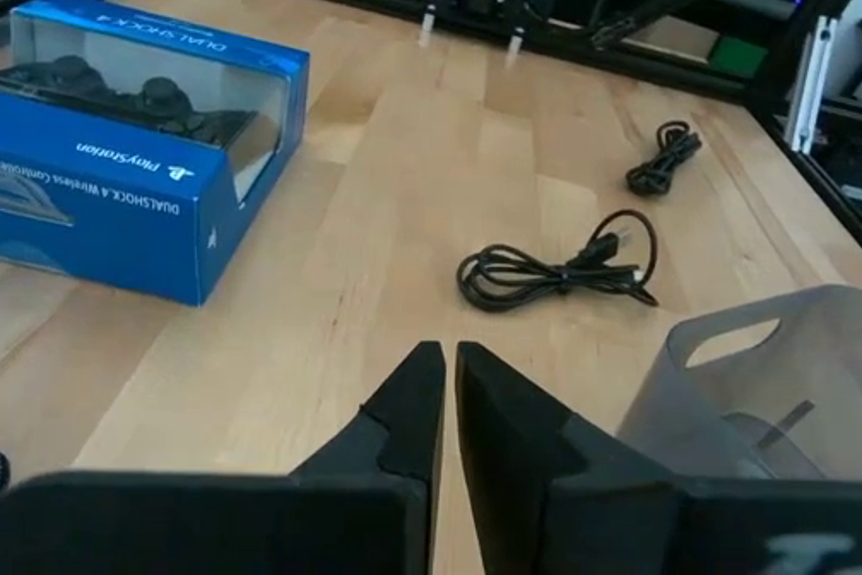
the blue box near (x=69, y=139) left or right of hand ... Left
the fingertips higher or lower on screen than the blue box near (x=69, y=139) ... Lower
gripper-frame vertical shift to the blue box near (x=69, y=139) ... 28 millimetres up
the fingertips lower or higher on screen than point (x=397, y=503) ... Higher
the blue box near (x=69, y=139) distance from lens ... 242 millimetres
